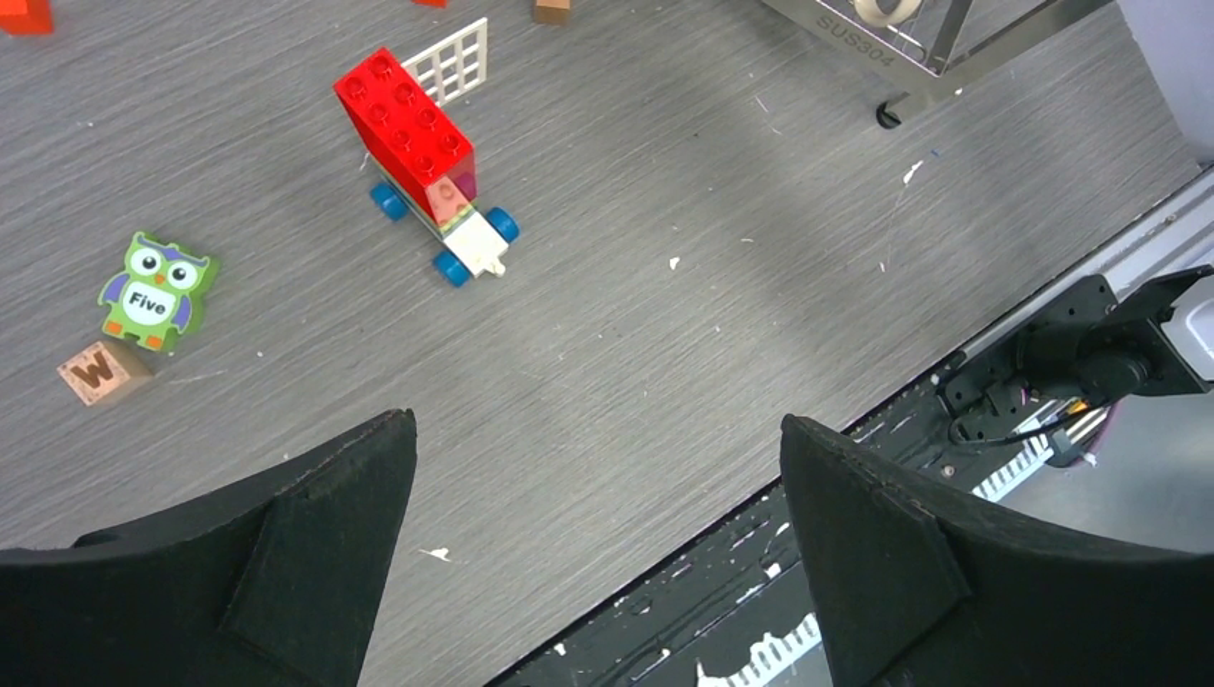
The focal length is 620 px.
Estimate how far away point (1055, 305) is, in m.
0.543
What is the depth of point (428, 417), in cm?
44.9
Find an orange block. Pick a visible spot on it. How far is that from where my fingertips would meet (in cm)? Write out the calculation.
Where the fingertips would meet: pixel (596, 421), depth ≈ 14.9 cm
Orange block: pixel (103, 372), depth ≈ 38.1 cm
Forward = object depth − fingertip depth = 38.1 − 14.9 = 23.2 cm
Right of the fingertips ≈ -31.1 cm
Down from the fingertips ≈ -0.2 cm
Straight-line distance = √(forward² + right² + down²) = √(23.2² + (-31.1)² + (-0.2)²) = 38.8 cm
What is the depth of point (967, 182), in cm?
54.6
